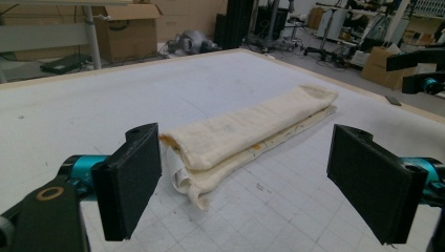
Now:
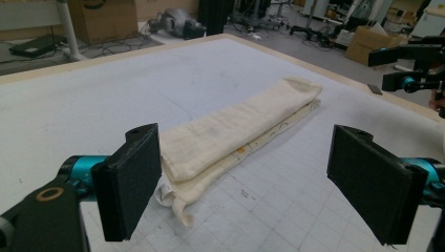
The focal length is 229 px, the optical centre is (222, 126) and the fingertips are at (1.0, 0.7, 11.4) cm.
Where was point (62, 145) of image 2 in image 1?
[86, 136]
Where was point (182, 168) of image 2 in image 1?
[199, 158]
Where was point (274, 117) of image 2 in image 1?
[289, 117]
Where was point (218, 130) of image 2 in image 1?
[234, 127]
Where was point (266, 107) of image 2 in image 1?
[281, 109]
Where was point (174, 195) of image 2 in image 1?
[190, 183]
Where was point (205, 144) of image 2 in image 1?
[221, 138]
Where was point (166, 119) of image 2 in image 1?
[183, 117]
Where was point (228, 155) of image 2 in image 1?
[243, 151]
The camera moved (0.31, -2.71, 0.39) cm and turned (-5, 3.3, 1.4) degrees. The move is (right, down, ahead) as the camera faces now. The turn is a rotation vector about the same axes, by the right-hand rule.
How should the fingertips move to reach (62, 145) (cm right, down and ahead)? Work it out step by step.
Match in image 1: (86, 136)
Lens distortion: small
Corrected for the turn = (86, 136) rotated by (5, -3.3, -1.4) degrees = (68, 120)
Shift in y = 120 − 145 = -25 px
Pixels from centre = 120 − 126 = -6 px
Depth = (focal length × move down − pixels from centre × move ahead) / shift = (229 × (-2.71) − (-6) × 0.39) / (-25) = (-620.59 − (-2.34)) / (-25) = -618.25 / (-25) = 24.7 cm
Right of the camera ≈ -17.5 cm
Down from the camera ≈ 2.1 cm
Offset = (right, down, depth) − fingertips = (-17.5, 2.1, 24.7) − (1.0, 0.7, 11.4) = (-18.5, 1.4, 13.3) cm
Between the fingers? no
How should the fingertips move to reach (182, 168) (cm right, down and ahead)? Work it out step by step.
Match in image 1: (199, 158)
Lens distortion: small
Corrected for the turn = (199, 158) rotated by (5, -3.3, -1.4) degrees = (186, 139)
Shift in y = 139 − 168 = -29 px
Pixels from centre = 139 − 126 = 13 px
Depth = (focal length × move down − pixels from centre × move ahead) / shift = (229 × (-2.71) − 13 × 0.39) / (-29) = (-620.59 − 5.07) / (-29) = -625.66 / (-29) = 21.6 cm
Right of the camera = (x − centre x) × depth / focal length = (182 − 222) × 21.6 / 229 = -3.8 cm
Down from the camera = (y − centre y) × depth / focal length = (168 − 126) × 21.6 / 229 = 4.0 cm
Offset = (right, down, depth) − fingertips = (-3.8, 4.0, 21.6) − (1.0, 0.7, 11.4) = (-4.8, 3.3, 10.2) cm
Between the fingers? no
